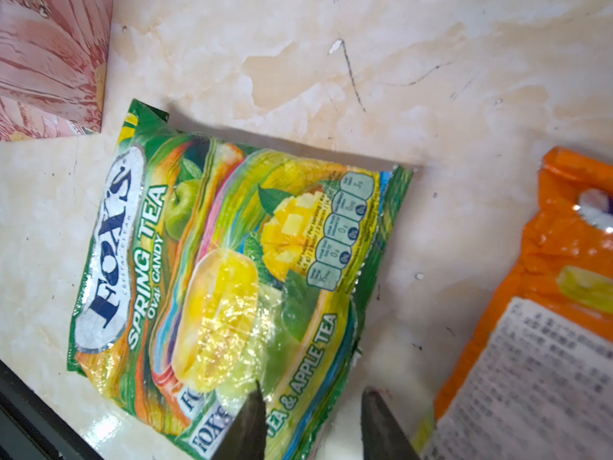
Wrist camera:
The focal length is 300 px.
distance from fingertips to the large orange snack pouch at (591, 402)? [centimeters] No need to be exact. 7
